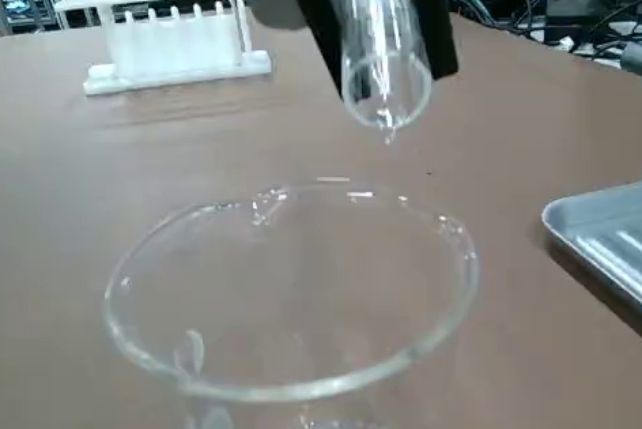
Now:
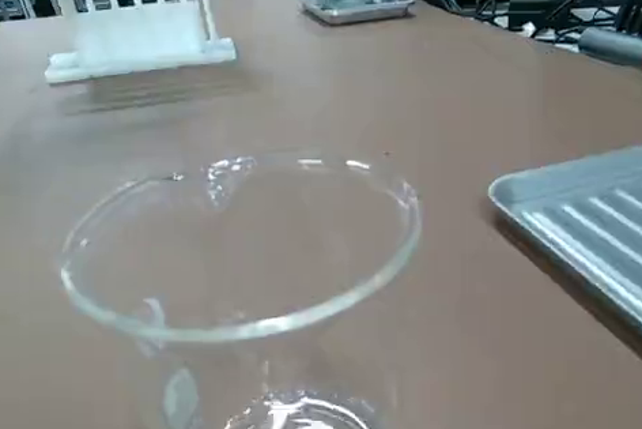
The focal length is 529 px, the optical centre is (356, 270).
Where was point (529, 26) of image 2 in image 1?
[567, 41]
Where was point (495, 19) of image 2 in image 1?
[531, 33]
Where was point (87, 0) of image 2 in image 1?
[126, 12]
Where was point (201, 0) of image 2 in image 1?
[238, 13]
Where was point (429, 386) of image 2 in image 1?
[491, 425]
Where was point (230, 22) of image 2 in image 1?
[265, 35]
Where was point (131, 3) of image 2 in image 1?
[168, 15]
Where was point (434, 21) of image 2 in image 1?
[469, 34]
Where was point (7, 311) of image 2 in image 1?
[53, 330]
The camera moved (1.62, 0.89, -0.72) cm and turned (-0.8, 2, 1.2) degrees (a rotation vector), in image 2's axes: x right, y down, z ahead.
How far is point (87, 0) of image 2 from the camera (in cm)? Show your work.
In image 1: (126, 12)
Lens distortion: small
Without the rotation = (126, 12) rotated by (0.8, -2, -1.2) degrees = (96, 4)
Shift in x = 96 - 87 = 9 px, too small to triangulate
Depth by eye ≈ 61.1 cm
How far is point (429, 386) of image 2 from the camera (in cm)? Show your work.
In image 1: (491, 425)
Lens distortion: small
Without the rotation = (491, 425) rotated by (0.8, -2, -1.2) degrees = (474, 413)
Shift in x = 474 - 429 = 45 px
Pixels from centre = 474 - 356 = 118 px
Depth = (focal length · move right - pixels from centre · move ahead) / shift = (529 · 1.62 - 118 · (-0.72)) / 45 = (856.98 - (-84.96)) / 45 = 941.94 / 45 = 20.9 cm
